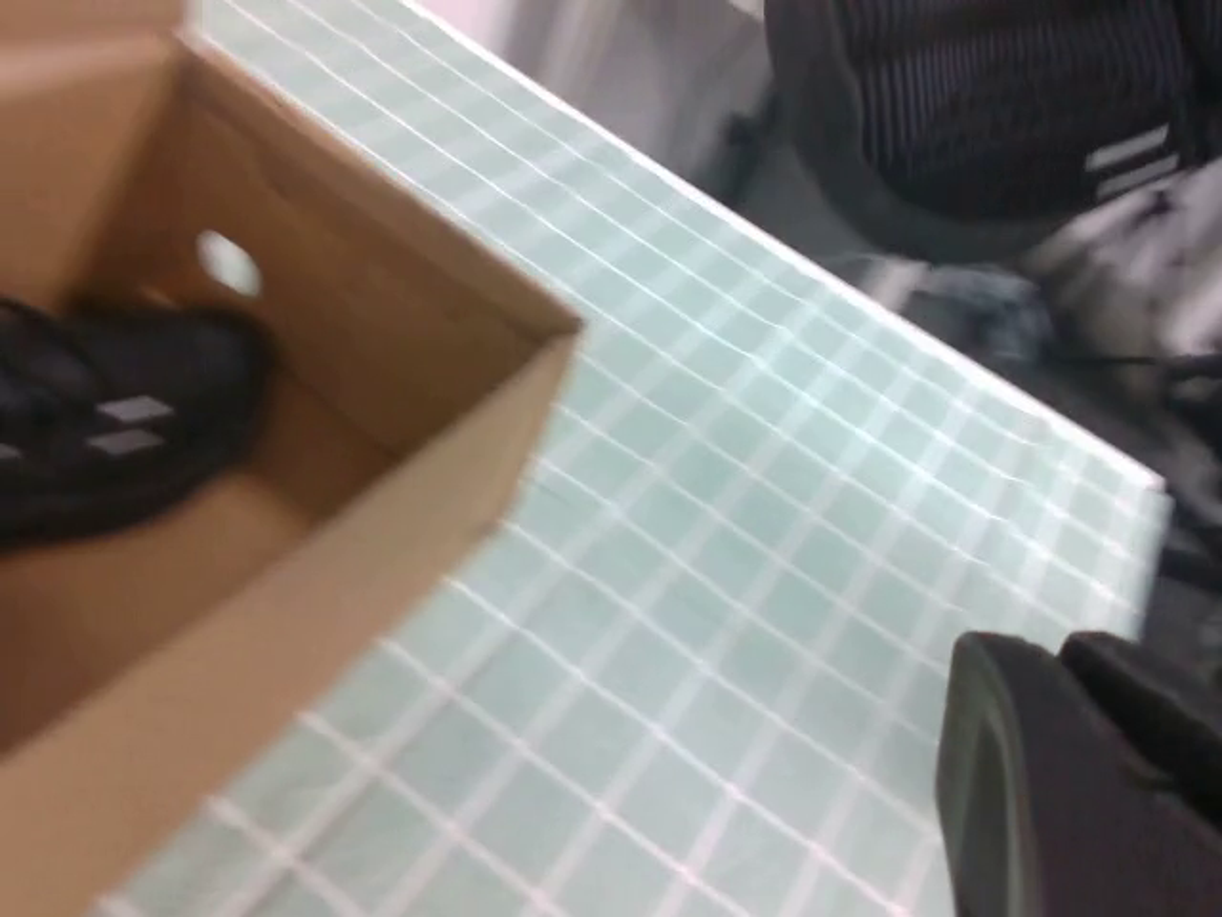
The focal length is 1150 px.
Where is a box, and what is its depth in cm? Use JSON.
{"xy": [128, 176], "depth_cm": 48.8}
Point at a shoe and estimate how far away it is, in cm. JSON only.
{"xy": [128, 405], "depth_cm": 41.9}
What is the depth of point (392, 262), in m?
0.457
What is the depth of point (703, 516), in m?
0.560
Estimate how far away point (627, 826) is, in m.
0.433
